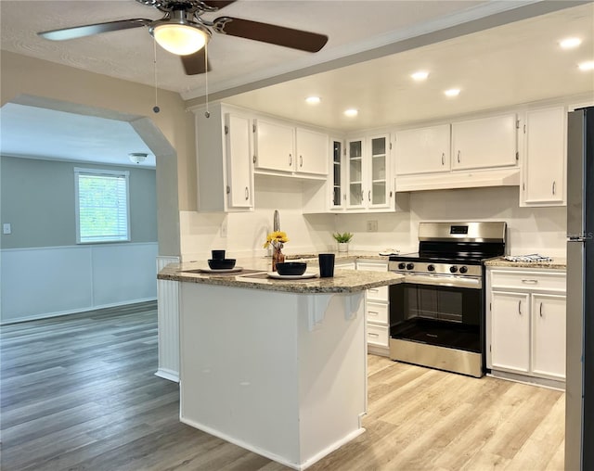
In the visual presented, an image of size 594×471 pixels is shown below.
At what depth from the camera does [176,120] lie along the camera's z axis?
362cm

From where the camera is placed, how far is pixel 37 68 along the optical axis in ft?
9.25

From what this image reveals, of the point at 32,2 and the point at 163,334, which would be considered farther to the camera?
the point at 163,334

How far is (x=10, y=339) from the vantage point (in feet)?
16.5

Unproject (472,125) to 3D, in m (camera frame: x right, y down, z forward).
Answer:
(1.55, -0.97, 3.90)

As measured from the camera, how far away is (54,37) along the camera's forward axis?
188 cm

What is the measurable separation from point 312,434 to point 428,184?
2596 mm

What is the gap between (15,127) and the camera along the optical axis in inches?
174

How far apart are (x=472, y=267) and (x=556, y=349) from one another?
81cm

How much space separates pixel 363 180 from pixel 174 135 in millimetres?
2004

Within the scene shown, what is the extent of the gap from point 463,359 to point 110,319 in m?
4.60

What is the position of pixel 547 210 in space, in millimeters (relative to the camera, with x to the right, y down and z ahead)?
(2114, -216, 3754)

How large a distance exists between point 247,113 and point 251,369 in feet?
7.13

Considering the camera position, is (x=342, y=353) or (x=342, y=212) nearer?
(x=342, y=353)

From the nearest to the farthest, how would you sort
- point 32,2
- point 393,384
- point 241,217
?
point 32,2, point 393,384, point 241,217

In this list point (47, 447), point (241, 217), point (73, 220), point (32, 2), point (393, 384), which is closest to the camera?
point (32, 2)

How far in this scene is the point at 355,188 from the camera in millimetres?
4754

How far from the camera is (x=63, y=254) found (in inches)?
255

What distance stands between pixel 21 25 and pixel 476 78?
2.70 m

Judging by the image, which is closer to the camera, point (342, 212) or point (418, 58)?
point (418, 58)

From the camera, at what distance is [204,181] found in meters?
3.67

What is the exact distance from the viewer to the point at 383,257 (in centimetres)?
420

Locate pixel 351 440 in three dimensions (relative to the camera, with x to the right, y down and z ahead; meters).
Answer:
(0.31, 1.17, 2.53)
